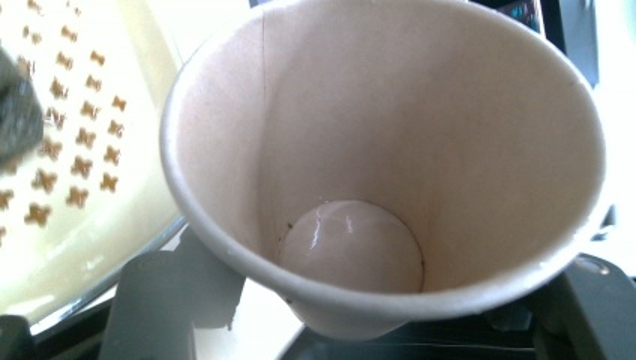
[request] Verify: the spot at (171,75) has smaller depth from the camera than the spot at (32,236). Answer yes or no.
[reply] no
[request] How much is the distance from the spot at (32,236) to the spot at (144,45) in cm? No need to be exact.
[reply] ~8 centimetres
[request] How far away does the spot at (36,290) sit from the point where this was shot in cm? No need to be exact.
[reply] ~10 centimetres
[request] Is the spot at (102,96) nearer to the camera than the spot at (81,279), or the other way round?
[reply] the spot at (81,279)
